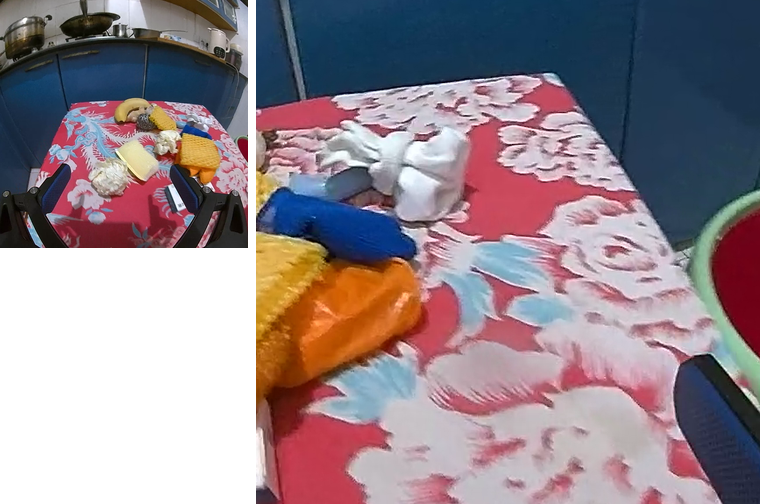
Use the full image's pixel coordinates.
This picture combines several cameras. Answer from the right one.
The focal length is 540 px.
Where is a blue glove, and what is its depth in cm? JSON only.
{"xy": [342, 227], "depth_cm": 26.0}
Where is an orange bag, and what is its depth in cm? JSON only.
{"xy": [349, 324], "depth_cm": 23.5}
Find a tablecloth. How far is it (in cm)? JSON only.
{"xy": [543, 410], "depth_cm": 21.8}
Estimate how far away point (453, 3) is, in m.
0.618
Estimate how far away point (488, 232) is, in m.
0.317
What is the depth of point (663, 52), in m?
0.752
